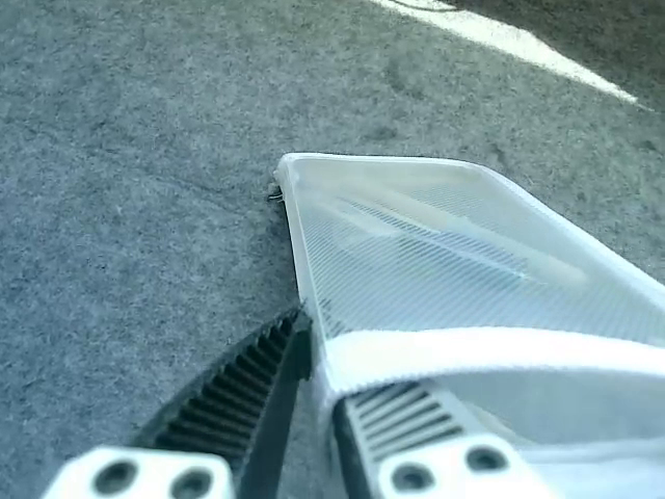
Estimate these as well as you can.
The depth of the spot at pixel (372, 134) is 0.30 m.
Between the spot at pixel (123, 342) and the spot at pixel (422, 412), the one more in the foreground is the spot at pixel (422, 412).
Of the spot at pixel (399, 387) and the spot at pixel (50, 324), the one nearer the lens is the spot at pixel (399, 387).
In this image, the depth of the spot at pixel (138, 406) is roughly 0.24 m.
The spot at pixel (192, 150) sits 0.29 m from the camera.
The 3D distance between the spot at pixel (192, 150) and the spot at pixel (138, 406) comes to 0.15 m.
